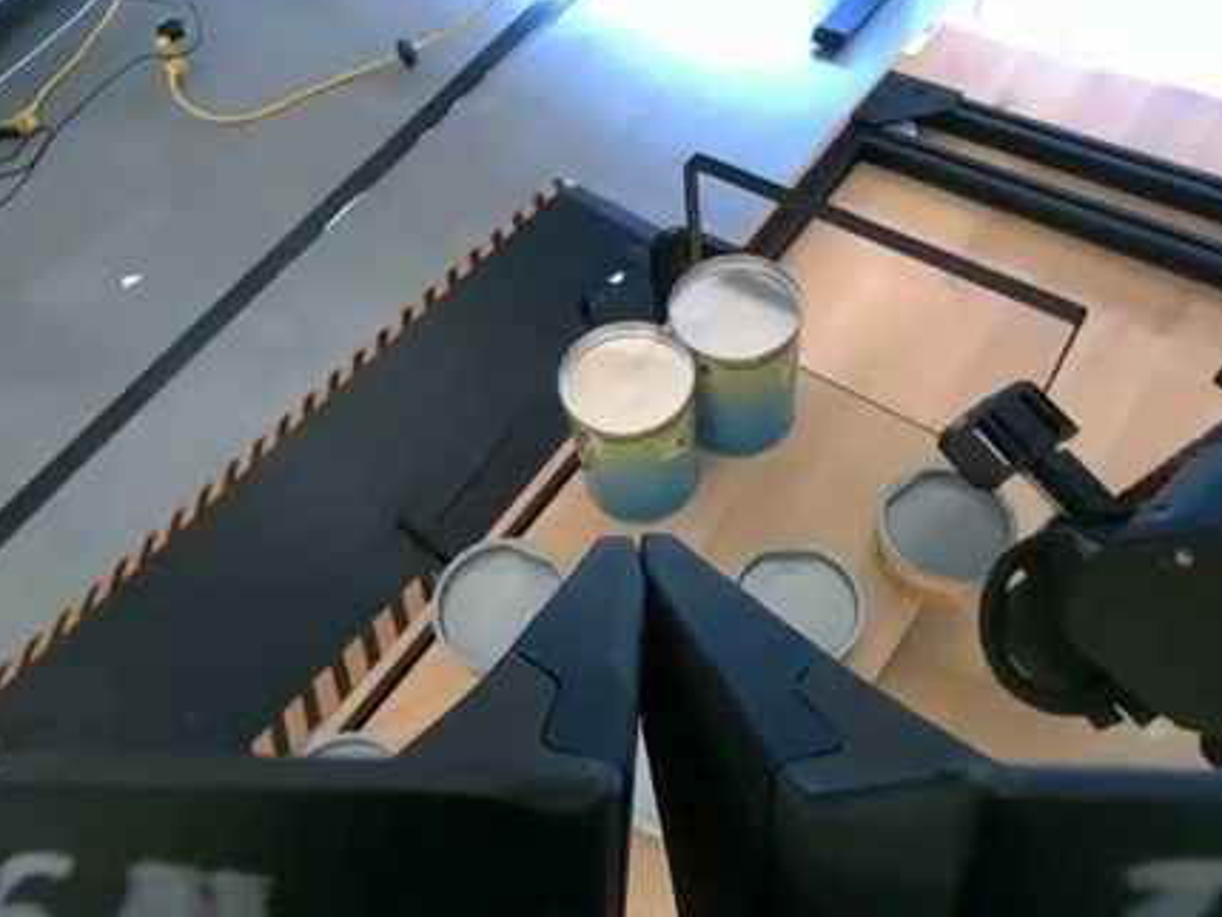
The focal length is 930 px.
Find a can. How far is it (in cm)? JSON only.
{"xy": [628, 365], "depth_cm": 46.7}
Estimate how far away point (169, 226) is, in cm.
217.2
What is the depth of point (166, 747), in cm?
143.1
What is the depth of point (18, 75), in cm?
267.0
